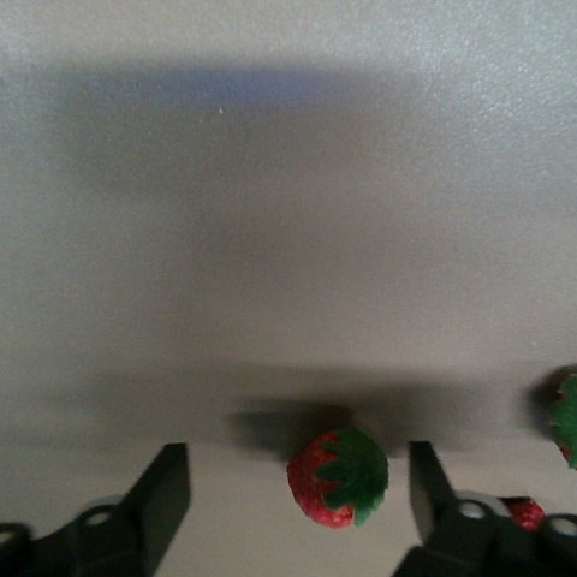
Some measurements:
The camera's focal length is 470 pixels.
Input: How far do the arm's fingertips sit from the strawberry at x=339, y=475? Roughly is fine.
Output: 1in
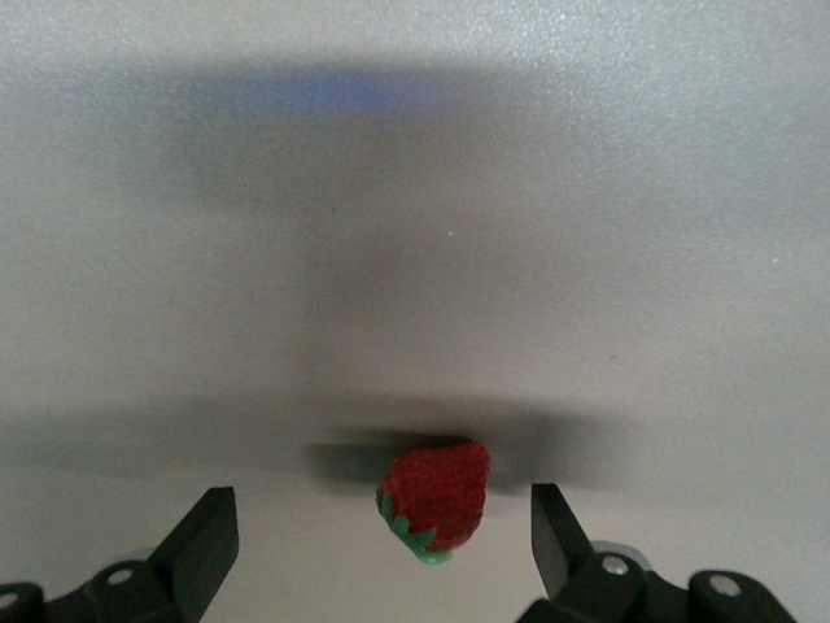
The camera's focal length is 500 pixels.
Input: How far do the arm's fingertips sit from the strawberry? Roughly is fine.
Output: 1in
